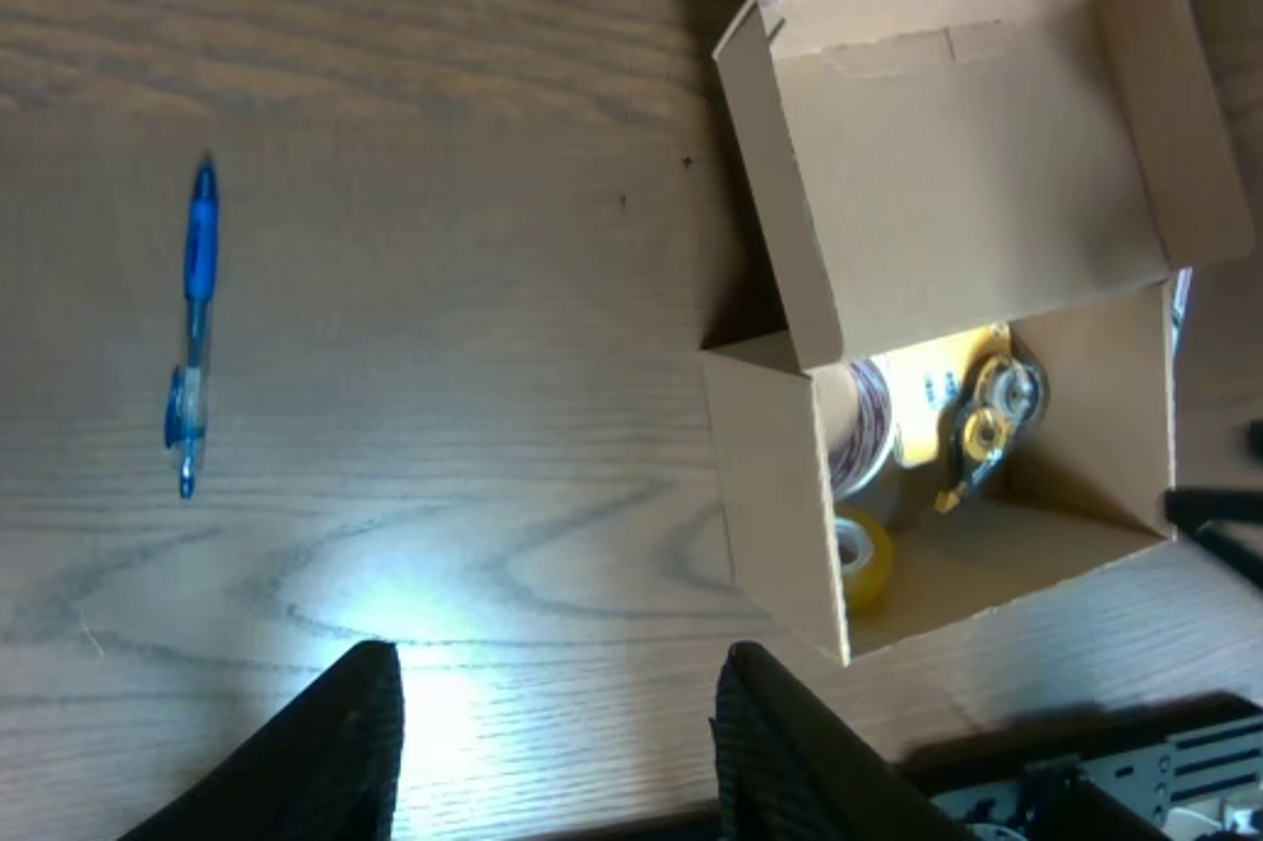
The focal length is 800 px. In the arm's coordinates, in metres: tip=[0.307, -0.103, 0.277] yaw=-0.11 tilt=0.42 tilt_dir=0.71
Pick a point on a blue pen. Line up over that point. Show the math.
Blue pen: at (186, 397)
Spot straight below the gripper: (370, 381)
Offset right in the image ~ -0.079 m
Offset up in the image ~ -0.005 m
Image right, in the arm's axes = (cos(yaw), sin(yaw)) = (cos(-0.11), sin(-0.11)) = (0.994, -0.110)
Image up, in the arm's axes = (-sin(yaw), cos(yaw)) = (0.110, 0.994)
Move = offset right * image right + offset up * image up = -0.079 * (0.994, -0.110) + (-0.005) * (0.110, 0.994) = (-0.079, 0.004) m
New position = tip + move = (0.307, -0.103) + (-0.079, 0.004) = (0.228, -0.099) m
Distance to move = sqrt((-0.079)**2 + 0.004**2) = 0.079 m
Lined up before moving (within 0.02 m)? 0.079 >= 0.02, so no
